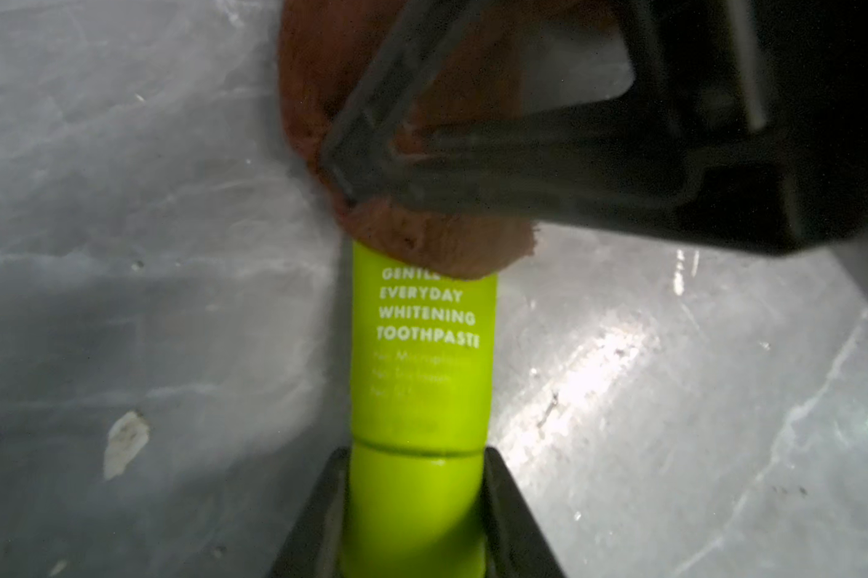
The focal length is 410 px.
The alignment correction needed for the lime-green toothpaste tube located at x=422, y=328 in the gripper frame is 0.0 cm to the left and 3.1 cm up.
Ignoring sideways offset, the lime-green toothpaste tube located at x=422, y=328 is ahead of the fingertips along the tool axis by 0.8 cm.
